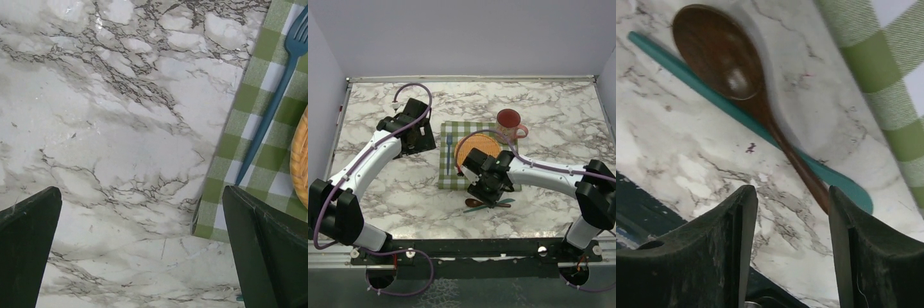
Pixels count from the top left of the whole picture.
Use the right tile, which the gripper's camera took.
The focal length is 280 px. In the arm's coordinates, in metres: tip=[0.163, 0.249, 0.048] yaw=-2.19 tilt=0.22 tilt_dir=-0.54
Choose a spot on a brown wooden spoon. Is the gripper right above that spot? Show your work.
Brown wooden spoon: pixel (720, 54)
Where the gripper would land: (793, 155)
Gap right in the picture ≈ -0.031 m
Gap up in the picture ≈ 0.066 m
Picture right, in the arm's axes = (cos(yaw), sin(yaw)) = (cos(-2.19), sin(-2.19)) = (-0.580, -0.814)
Picture up, in the arm's axes = (-sin(yaw), cos(yaw)) = (0.814, -0.580)
Move = gap right * picture right + gap up * picture up = -0.031 * (-0.580, -0.814) + 0.066 * (0.814, -0.580) = (0.072, -0.013) m
Target = tip + move = (0.163, 0.249) + (0.072, -0.013) = (0.235, 0.236) m
Distance to move = sqrt(0.072^2 + (-0.013)^2) = 0.073 m
Lined up (within 0.02 m)? 0.073 >= 0.02, so no
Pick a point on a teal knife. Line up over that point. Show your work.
Teal knife: pixel (701, 86)
Where the gripper would land: (793, 155)
Gap right in the picture ≈ -0.047 m
Gap up in the picture ≈ 0.047 m
Picture right, in the arm's axes = (cos(yaw), sin(yaw)) = (cos(-2.19), sin(-2.19)) = (-0.580, -0.814)
Picture up, in the arm's axes = (-sin(yaw), cos(yaw)) = (0.814, -0.580)
Move = gap right * picture right + gap up * picture up = -0.047 * (-0.580, -0.814) + 0.047 * (0.814, -0.580) = (0.066, 0.011) m
Target = tip + move = (0.163, 0.249) + (0.066, 0.011) = (0.229, 0.260) m
Distance to move = sqrt(0.066^2 + 0.011^2) = 0.067 m
Already lined up (within 0.02 m)? 0.067 >= 0.02, so no
